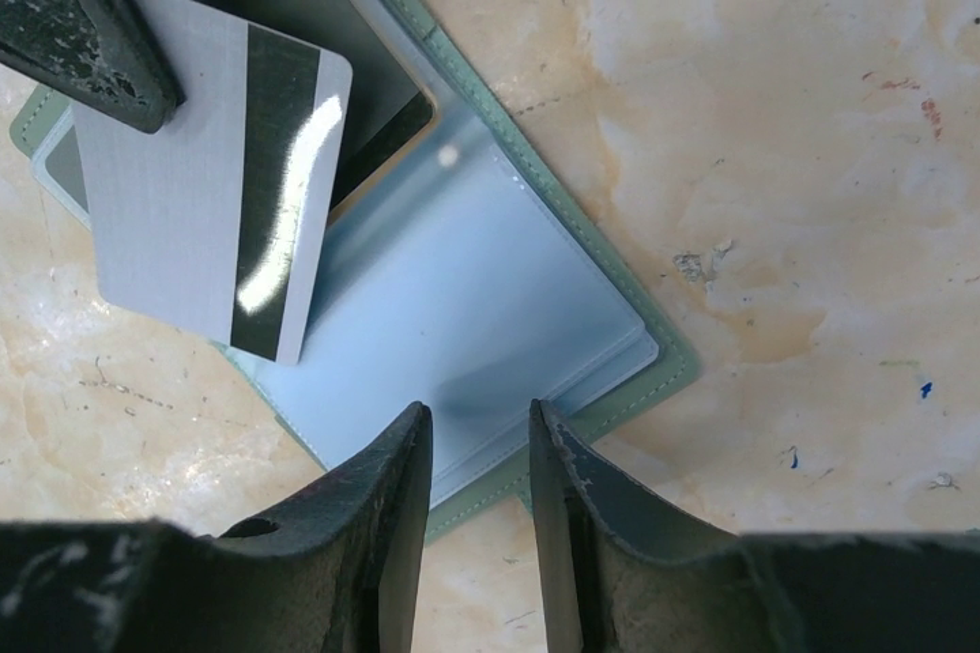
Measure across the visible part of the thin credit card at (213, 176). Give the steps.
Actual size ≈ 5.5 cm
Edge pixels: (79, 150), (330, 200)
Apparent size = sqrt((330 - 79)^2 + (200 - 150)^2) = 256 px
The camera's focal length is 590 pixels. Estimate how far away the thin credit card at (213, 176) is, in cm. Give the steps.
Distance from the camera = focal length * actual size / apparent size = 590 * 5.5 / 256 = 12.7 cm
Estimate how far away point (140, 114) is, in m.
0.11
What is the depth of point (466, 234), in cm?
13.9
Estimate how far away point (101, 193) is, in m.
0.13
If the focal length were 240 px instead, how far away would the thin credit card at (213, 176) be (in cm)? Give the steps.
Distance from the camera = focal length * actual size / apparent size = 240 * 5.5 / 256 = 5.2 cm
